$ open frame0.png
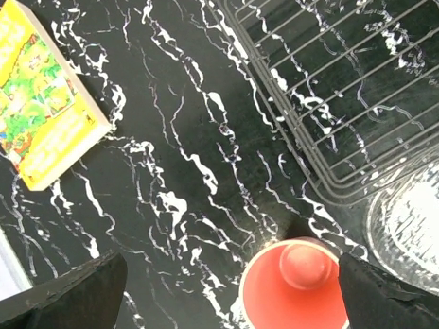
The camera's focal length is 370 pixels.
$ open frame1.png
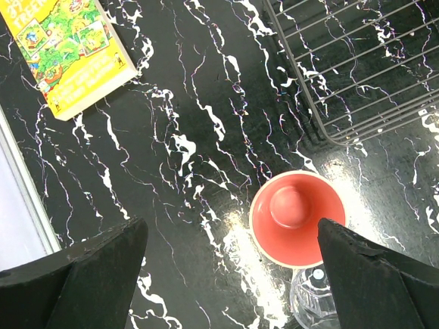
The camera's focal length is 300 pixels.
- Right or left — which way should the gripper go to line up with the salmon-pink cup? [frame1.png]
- Right
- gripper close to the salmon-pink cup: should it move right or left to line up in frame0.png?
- Right
